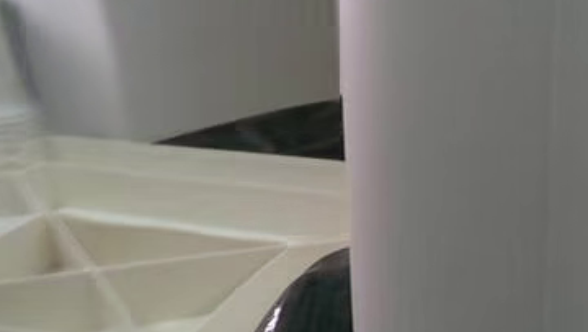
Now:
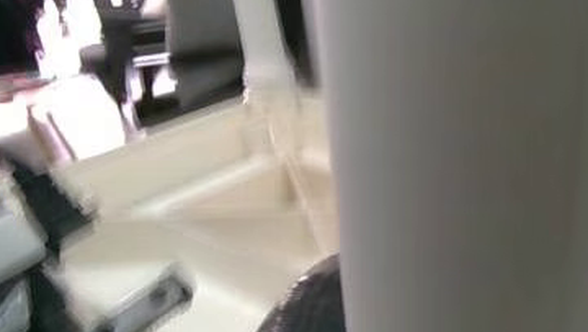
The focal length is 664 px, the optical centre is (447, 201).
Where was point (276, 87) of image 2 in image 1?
[19, 129]
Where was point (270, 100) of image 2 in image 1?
[11, 145]
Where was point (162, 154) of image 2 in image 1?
out of view
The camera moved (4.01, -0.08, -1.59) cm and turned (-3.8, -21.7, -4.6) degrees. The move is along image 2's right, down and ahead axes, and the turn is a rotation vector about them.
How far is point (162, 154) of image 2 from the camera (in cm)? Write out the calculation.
Same point in image 1: out of view, so can't triangulate
Estimated depth: about 51.2 cm
